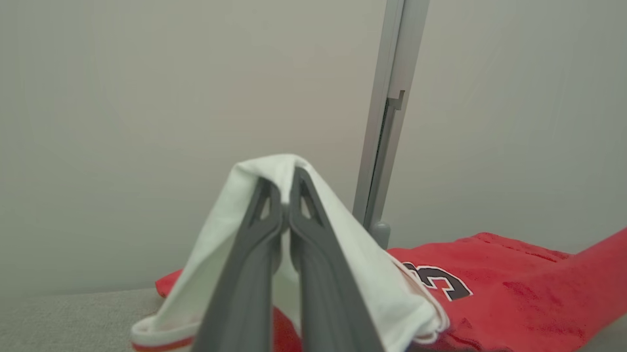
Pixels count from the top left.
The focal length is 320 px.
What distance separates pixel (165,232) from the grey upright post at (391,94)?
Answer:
Pixel (165,232) and the grey upright post at (391,94) sit about 44.0 cm from each other.
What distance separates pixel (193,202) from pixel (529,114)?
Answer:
Pixel (193,202) and pixel (529,114) sit about 61.7 cm from each other.
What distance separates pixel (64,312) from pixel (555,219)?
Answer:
Pixel (64,312) and pixel (555,219) sit about 88.0 cm from each other.
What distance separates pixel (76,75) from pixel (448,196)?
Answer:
Pixel (76,75) and pixel (448,196) sit about 64.9 cm from each other.
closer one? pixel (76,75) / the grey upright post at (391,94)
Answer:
Comparing how far pixel (76,75) and the grey upright post at (391,94) are from the camera, the nearer is pixel (76,75).
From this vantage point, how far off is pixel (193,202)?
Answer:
Pixel (193,202) is at a depth of 51.9 cm.
